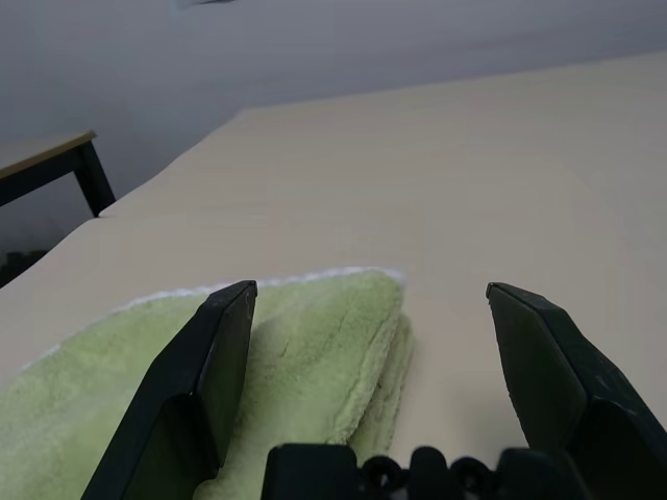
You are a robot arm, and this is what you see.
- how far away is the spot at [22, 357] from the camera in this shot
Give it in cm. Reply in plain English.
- Looks like 25.6 centimetres.
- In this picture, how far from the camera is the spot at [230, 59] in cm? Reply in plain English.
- Close to 103.8 centimetres.
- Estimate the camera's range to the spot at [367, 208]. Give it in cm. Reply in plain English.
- Roughly 39.8 centimetres from the viewpoint.
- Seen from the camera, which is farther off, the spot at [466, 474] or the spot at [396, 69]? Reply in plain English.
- The spot at [396, 69] is the farther one.
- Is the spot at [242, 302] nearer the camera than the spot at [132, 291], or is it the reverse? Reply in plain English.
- The spot at [242, 302] is closer.
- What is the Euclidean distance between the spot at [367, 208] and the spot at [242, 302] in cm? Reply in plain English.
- Best guess: 30.1 centimetres.
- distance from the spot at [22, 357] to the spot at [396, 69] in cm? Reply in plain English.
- They're about 90.8 centimetres apart.
